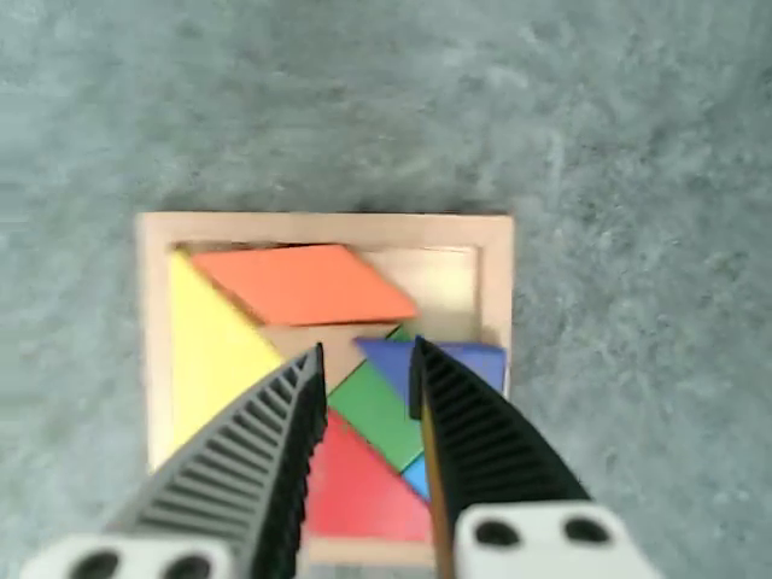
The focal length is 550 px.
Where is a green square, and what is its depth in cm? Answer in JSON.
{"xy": [379, 410], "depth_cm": 17.8}
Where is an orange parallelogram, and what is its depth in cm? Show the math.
Pixel: (300, 284)
Edge pixels: (302, 246), (305, 325)
Span in the image = √((305 - 302)² + (325 - 246)²) = 79 px
True span ≈ 2.6 cm
Depth = focal length · true span / span in the image = 550 · 2.6 / 79 = 18.1 cm
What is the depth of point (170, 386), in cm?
18.6
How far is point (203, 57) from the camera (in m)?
0.185
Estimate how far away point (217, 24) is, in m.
0.183
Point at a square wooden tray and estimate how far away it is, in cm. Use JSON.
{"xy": [326, 224], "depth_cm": 18.1}
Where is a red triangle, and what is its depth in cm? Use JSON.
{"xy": [356, 489], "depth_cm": 18.1}
